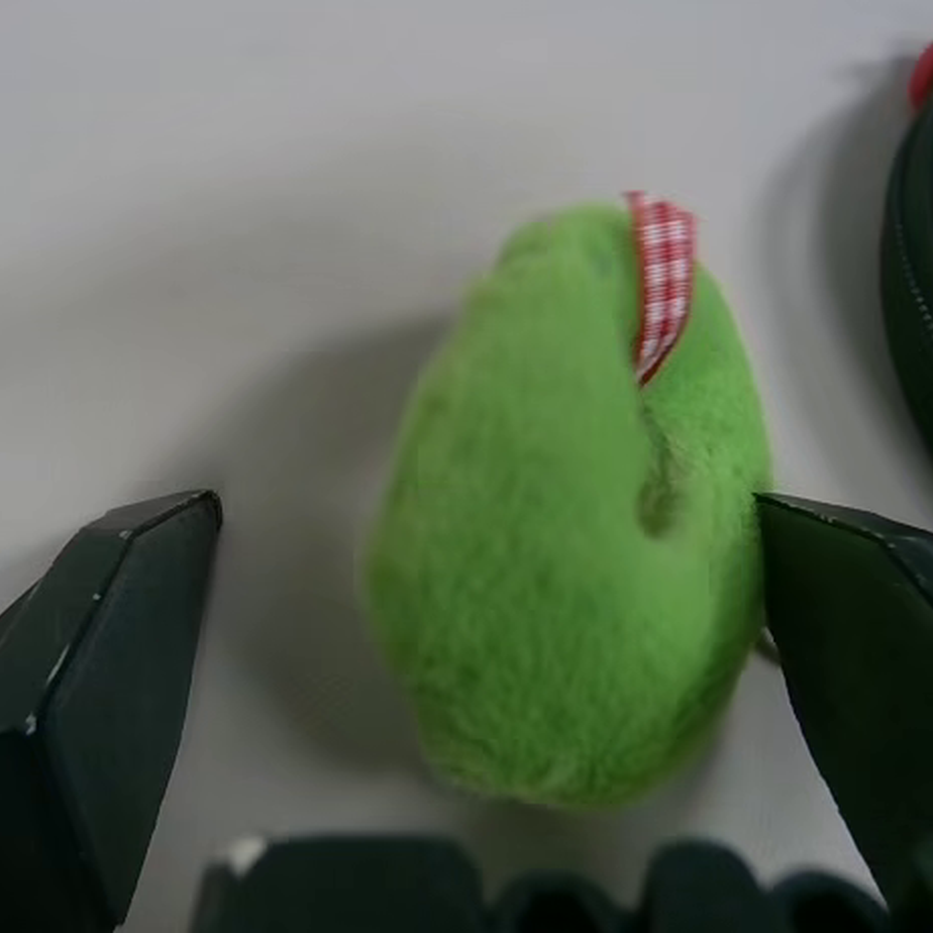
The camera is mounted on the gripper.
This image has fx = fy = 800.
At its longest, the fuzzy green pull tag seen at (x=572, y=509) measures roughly 6.7 cm.
